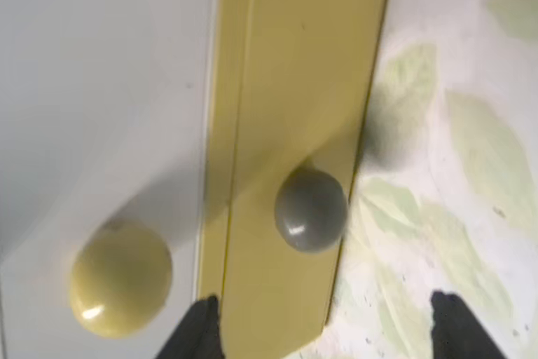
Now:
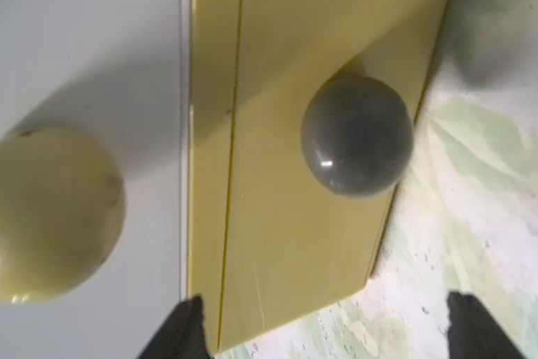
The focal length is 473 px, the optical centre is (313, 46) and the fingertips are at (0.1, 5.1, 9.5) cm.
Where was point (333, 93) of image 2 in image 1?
[294, 182]
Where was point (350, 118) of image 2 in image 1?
[306, 197]
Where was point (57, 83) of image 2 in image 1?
[128, 194]
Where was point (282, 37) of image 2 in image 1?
[260, 150]
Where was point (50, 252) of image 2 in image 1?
[135, 300]
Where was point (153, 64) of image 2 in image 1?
[183, 177]
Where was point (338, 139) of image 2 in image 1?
[298, 213]
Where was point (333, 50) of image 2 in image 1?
[292, 155]
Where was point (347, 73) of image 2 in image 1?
[302, 169]
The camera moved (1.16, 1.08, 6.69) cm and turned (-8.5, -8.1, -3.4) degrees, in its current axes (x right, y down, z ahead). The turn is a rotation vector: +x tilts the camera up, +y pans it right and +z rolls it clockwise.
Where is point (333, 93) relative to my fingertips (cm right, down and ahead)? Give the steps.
Same point in image 1: (294, 182)
Lens distortion: small
Without the rotation = (294, 182) rotated by (8.5, 8.1, 3.4) degrees = (355, 110)
Shift in x = 355 - 333 = 22 px
Pixels from centre = 355 - 313 = 42 px
Depth = (focal length * move right - pixels from centre * move ahead) / shift = (473 * 1.16 - 42 * 6.69) / 22 = (548.68 - 280.98) / 22 = 267.7 / 22 = 12.2 cm
Right of the camera = (x - centre x) * depth / focal length = (333 - 313) * 12.2 / 473 = 0.5 cm
Down from the camera = (y - centre y) * depth / focal length = (93 - 46) * 12.2 / 473 = 1.2 cm
From the fingertips = (right, down, depth) - fingertips = (0.5, 1.2, 12.2) - (0.1, 5.1, 9.5) = (0.4, -3.9, 2.7) cm
Is that point where the fingertips would close? no
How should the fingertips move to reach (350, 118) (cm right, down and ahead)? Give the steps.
Same point in image 1: (306, 197)
Lens distortion: small
Without the rotation = (306, 197) rotated by (8.5, 8.1, 3.4) degrees = (366, 125)
Shift in x = 366 - 350 = 16 px
Pixels from centre = 366 - 313 = 53 px
Depth = (focal length * move right - pixels from centre * move ahead) / shift = (473 * 1.16 - 53 * 6.69) / 16 = (548.68 - 354.57) / 16 = 194.11 / 16 = 12.1 cm
Right of the camera = (x - centre x) * depth / focal length = (350 - 313) * 12.1 / 473 = 0.9 cm
Down from the camera = (y - centre y) * depth / focal length = (118 - 46) * 12.1 / 473 = 1.8 cm
From the fingertips = (right, down, depth) - fingertips = (0.9, 1.8, 12.1) - (0.1, 5.1, 9.5) = (0.8, -3.3, 2.6) cm
Is that point where the fingertips would close? no
